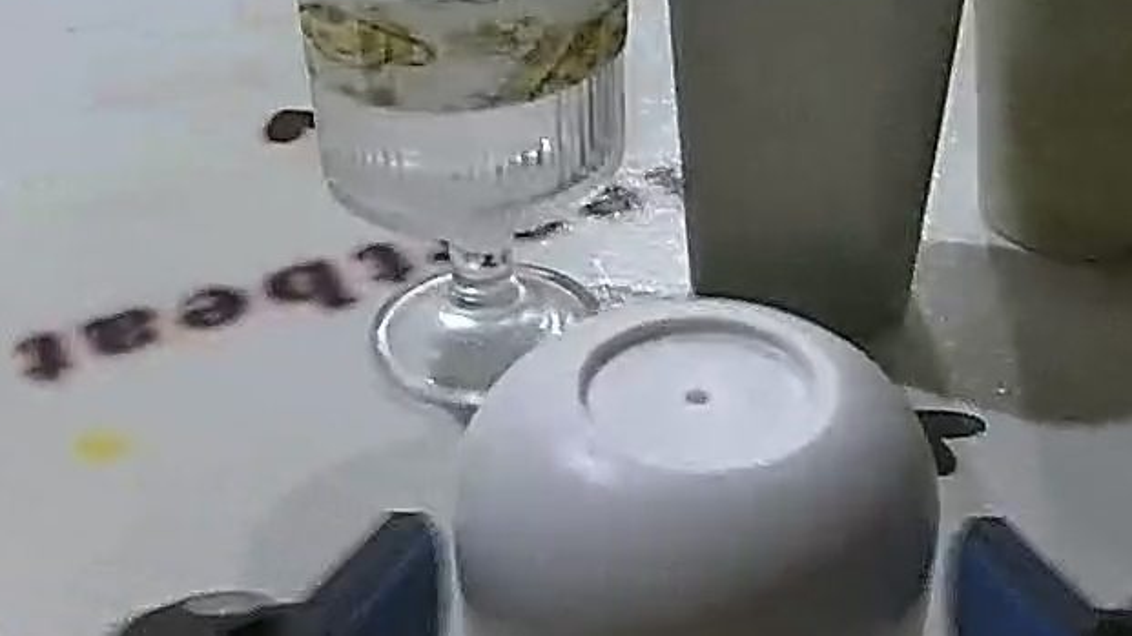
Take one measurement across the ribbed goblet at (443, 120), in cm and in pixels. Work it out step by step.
Real size ≈ 6.6 cm
Opposite edges: (318, 128), (624, 109)
Size in pixels = √((624 − 318)² + (128 − 109)²) = 307 px
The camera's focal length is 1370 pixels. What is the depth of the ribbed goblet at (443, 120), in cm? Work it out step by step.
Distance from the camera = focal length × real size ÷ size in pixels = 1370 × 6.6 ÷ 307 = 29.5 cm
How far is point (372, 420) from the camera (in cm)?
31.2
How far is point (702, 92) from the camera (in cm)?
31.7
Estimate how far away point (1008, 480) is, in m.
0.296
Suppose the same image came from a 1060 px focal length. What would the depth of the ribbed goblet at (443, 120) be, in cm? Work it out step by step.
Distance from the camera = focal length × real size ÷ size in pixels = 1060 × 6.6 ÷ 307 = 22.8 cm
